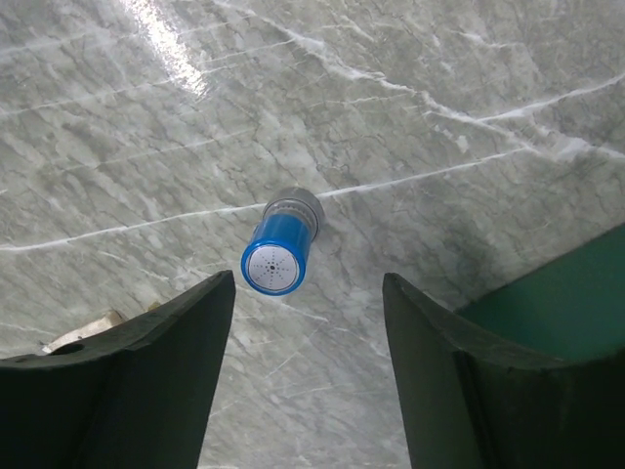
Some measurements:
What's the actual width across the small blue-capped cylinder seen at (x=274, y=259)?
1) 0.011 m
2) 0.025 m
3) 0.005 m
2
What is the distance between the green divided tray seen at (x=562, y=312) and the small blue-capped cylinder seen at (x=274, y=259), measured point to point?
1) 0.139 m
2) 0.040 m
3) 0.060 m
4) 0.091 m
1
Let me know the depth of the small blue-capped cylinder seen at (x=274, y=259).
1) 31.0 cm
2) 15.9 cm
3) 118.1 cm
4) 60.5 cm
2
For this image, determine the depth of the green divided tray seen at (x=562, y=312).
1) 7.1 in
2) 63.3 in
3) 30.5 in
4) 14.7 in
1
